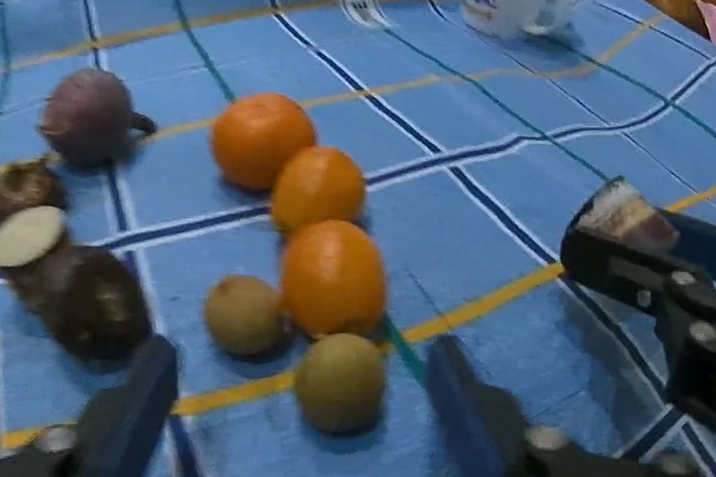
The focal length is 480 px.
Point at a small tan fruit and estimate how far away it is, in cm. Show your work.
Position in the image: (338, 384)
Edge pixels: (294, 384), (386, 384)
Apparent size = 386 - 294 = 92 px
True size: about 2.5 cm
Depth = focal length * true size / apparent size = 480 * 2.5 / 92 = 13.0 cm
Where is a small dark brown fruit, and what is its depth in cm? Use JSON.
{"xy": [91, 121], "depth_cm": 20.5}
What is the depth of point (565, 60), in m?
0.347
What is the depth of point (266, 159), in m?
0.198
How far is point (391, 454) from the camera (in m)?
0.124
